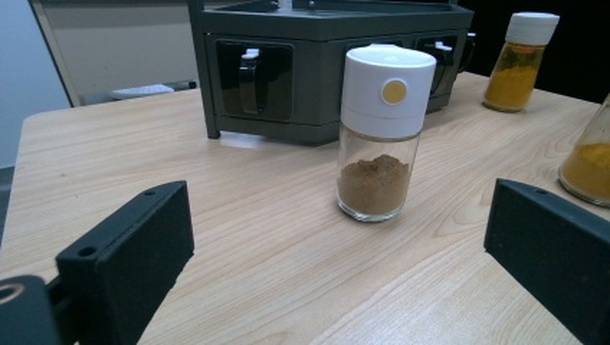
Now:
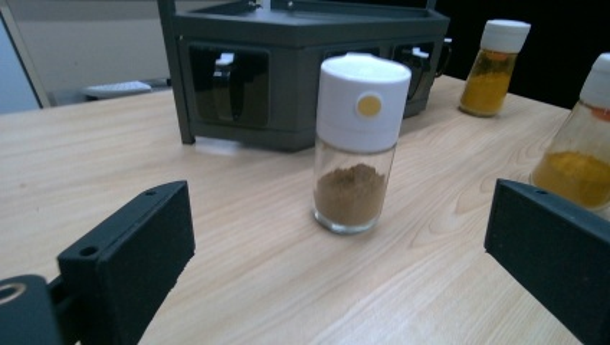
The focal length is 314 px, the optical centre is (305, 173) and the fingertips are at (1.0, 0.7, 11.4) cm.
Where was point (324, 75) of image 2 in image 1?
[349, 63]
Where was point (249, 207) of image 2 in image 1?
[273, 197]
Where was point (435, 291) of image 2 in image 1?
[461, 278]
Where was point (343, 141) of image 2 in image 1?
[367, 128]
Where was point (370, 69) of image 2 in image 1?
[395, 57]
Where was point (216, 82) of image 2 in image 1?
[242, 76]
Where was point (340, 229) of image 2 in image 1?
[364, 217]
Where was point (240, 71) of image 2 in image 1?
[265, 66]
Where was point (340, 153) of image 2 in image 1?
[364, 140]
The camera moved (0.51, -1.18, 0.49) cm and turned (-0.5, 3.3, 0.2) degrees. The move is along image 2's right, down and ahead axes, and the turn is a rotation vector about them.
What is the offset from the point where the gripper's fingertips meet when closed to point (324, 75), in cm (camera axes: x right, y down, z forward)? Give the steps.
Match in image 1: (349, 63)
Lens distortion: small
With the camera's turn undone = (349, 63) rotated by (0.5, -3.3, -0.2) degrees = (330, 61)
Disparity in y = 61 - 75 = -14 px
Pixels from centre = 61 - 173 = -112 px
Depth = (focal length × move down - pixels from centre × move ahead) / disparity = (314 × (-1.18) - (-112) × 0.49) / (-14) = (-370.52 - (-54.88)) / (-14) = -315.64 / (-14) = 22.5 cm
Right of the camera = (x - centre x) × depth / focal length = (324 - 305) × 22.5 / 314 = 1.4 cm
Down from the camera = (y - centre y) × depth / focal length = (75 - 173) × 22.5 / 314 = -7.0 cm
Offset = (right, down, depth) - fingertips = (1.4, -7.0, 22.5) - (1.0, 0.7, 11.4) = (0.4, -7.7, 11.1) cm
Would the fingertips close on that exact spot? no
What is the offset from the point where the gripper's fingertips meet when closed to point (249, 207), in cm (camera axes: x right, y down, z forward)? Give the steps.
Match in image 1: (273, 197)
Lens distortion: small, but the point shifts too little to triangulate reliably
Estimated depth ≈ 29.1 cm
Right of the camera = (x - centre x) × depth / focal length = (249 - 305) × 29.1 / 314 = -5.2 cm
Down from the camera = (y - centre y) × depth / focal length = (207 - 173) × 29.1 / 314 = 3.2 cm
Offset = (right, down, depth) - fingertips = (-5.2, 3.2, 29.1) - (1.0, 0.7, 11.4) = (-6.2, 2.5, 17.7) cm
Would the fingertips close on that exact spot? no
